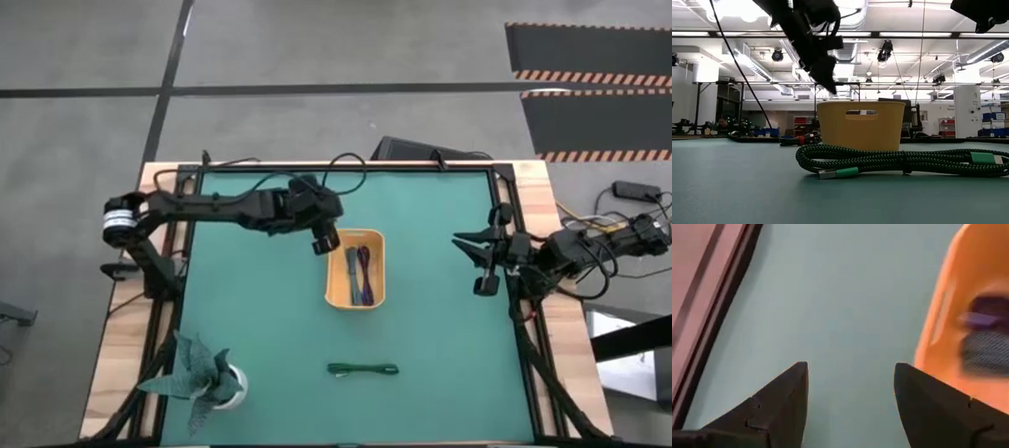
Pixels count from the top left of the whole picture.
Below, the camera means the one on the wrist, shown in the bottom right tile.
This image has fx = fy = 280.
Q: From the fingertips, how would one move along the gripper's axes to arrive at the orange tray @ (954, 280)? A rough figure will do. Reply in plain English.
A: About 75 millimetres to the right, 21 millimetres up and 89 millimetres forward.
